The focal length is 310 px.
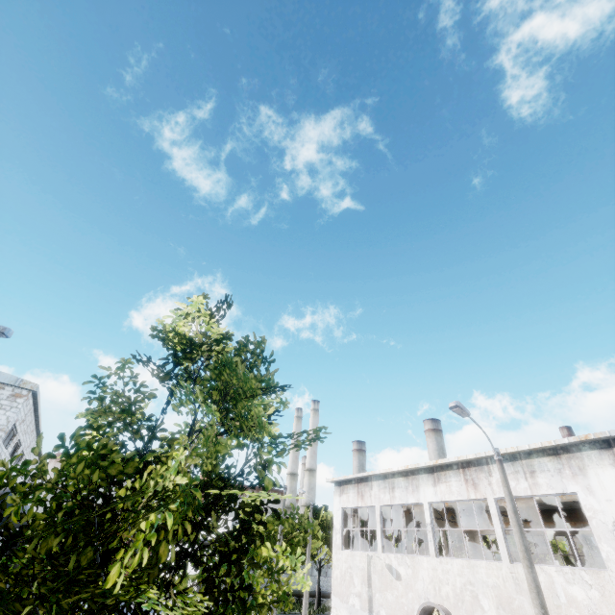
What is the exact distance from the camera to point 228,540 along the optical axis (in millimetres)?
3621

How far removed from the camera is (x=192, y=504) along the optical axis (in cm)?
381

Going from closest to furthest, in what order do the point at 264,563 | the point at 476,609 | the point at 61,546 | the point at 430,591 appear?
the point at 61,546 < the point at 264,563 < the point at 476,609 < the point at 430,591

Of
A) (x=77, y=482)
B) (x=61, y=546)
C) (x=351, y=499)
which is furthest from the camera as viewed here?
(x=351, y=499)

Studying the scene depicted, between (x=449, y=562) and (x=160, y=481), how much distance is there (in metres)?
19.8

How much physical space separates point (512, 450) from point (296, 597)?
1519 inches

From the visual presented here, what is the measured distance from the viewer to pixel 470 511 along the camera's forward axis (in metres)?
32.8

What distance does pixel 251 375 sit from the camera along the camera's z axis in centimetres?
463

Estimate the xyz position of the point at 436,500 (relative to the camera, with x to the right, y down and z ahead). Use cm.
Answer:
(770, 1147, 1831)

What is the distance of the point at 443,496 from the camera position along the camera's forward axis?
18.1m

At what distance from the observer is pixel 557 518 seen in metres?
27.2

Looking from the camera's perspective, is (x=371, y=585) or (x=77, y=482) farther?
(x=371, y=585)

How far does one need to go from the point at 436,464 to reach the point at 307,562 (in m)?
17.6

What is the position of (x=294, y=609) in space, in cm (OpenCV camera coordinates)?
(-143, 3329, 3388)

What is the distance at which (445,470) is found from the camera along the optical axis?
1862cm

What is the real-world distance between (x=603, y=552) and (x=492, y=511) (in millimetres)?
4333

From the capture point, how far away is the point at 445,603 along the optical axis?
15781 millimetres

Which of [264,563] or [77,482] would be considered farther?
[264,563]

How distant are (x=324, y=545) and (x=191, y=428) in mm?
46318

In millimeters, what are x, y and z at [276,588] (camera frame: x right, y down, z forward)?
(-508, 4574, 5004)

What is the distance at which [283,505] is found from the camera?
76.1ft

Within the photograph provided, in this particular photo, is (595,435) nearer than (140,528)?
No

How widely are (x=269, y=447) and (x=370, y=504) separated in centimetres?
2142
